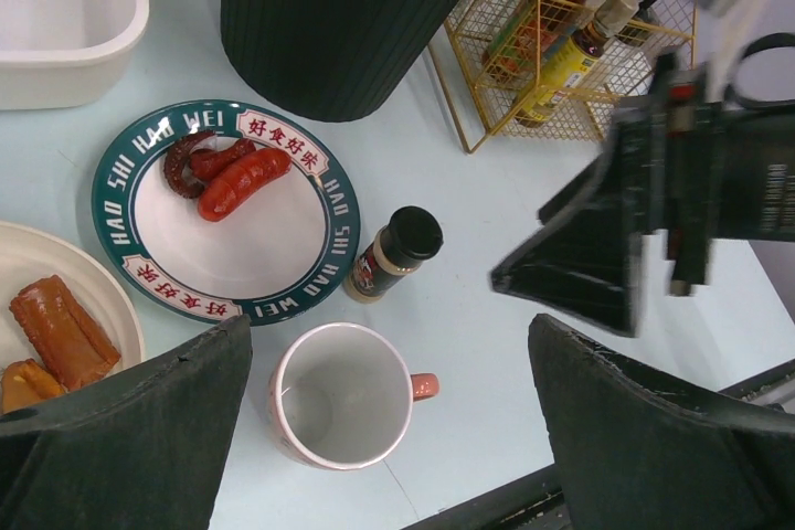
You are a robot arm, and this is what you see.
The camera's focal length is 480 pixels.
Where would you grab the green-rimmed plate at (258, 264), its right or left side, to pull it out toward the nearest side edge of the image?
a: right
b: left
b
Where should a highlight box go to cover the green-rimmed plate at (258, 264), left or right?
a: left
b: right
a
